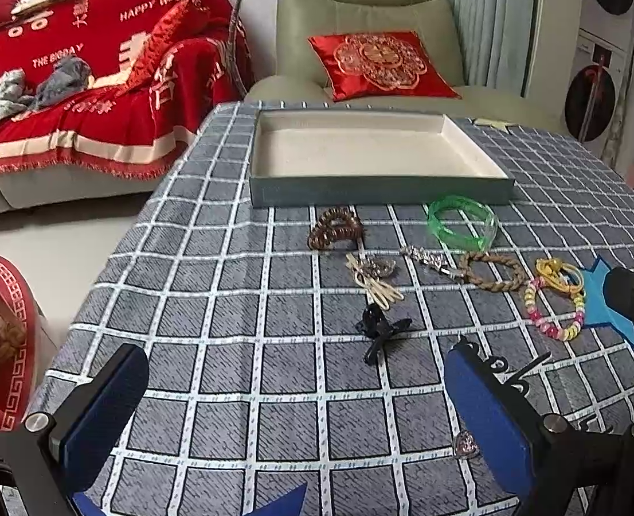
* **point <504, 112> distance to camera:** 910 mm.
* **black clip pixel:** <379, 328>
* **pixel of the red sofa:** <23, 58>
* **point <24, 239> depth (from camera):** 1103 mm.
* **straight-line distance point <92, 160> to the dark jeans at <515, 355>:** Not in view.
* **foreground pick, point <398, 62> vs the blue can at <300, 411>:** Not in view.
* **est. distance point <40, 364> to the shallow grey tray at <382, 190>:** 543 mm.
